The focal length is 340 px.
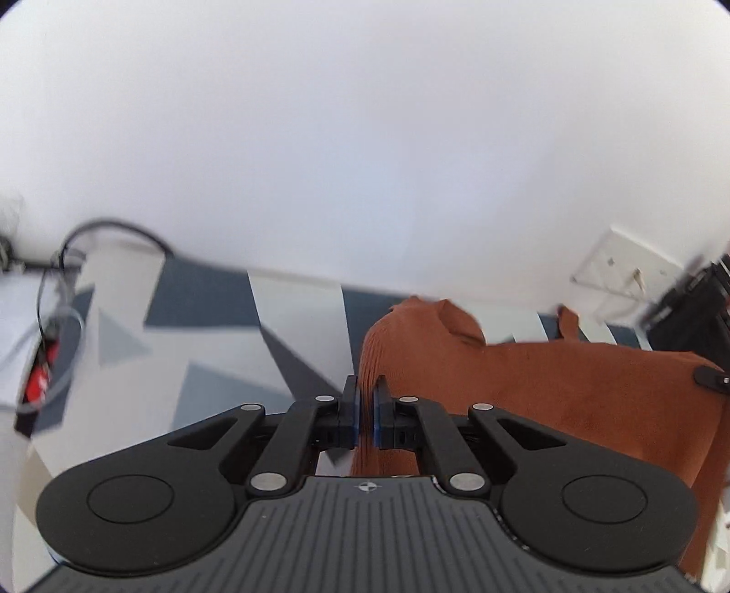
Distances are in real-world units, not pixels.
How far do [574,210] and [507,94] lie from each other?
163 millimetres

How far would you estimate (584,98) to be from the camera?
8.62 inches

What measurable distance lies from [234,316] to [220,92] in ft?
0.624

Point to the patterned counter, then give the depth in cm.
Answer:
(205, 329), 27.1 cm

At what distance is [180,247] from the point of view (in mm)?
295

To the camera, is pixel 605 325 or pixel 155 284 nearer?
pixel 155 284

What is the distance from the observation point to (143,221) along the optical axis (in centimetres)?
26.5

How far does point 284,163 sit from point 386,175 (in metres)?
0.085

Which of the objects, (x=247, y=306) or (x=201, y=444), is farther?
(x=247, y=306)

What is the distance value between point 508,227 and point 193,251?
0.320m

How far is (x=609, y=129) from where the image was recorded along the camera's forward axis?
0.241 meters

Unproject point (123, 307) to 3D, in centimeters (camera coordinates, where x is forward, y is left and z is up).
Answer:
(25.2, 22.1, -0.5)

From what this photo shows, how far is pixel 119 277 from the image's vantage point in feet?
0.853

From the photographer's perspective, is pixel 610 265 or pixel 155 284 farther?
pixel 610 265

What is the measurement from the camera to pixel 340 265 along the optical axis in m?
0.340

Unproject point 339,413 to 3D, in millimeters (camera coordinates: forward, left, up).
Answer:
(105, 9, -36)

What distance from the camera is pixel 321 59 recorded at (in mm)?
195

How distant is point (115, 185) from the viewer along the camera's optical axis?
0.232 metres

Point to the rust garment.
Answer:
(524, 388)
